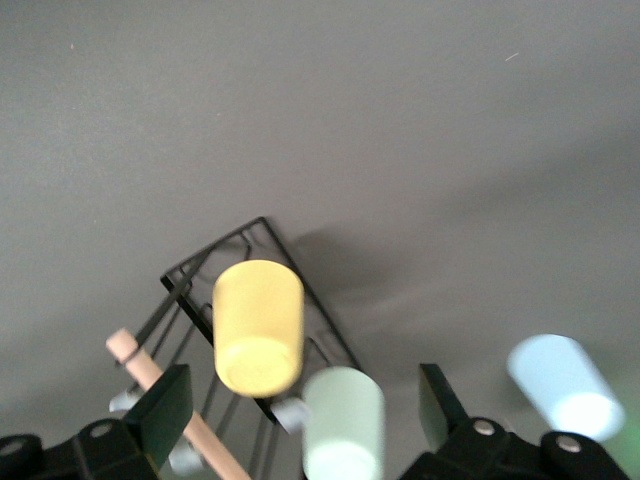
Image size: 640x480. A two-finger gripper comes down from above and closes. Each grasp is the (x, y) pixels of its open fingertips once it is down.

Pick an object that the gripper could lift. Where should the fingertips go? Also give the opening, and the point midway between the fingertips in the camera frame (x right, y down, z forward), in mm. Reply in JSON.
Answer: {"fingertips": [[100, 306], [196, 362]], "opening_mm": 75, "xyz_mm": [-121, 65, 269]}

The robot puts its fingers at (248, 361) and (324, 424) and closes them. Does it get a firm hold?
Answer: No

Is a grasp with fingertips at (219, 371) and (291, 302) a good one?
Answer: Yes

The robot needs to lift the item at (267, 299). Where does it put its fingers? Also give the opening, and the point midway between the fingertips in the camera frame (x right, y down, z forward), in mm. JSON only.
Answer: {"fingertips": [[207, 315], [293, 383]], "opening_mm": 87, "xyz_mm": [-54, 84, 296]}

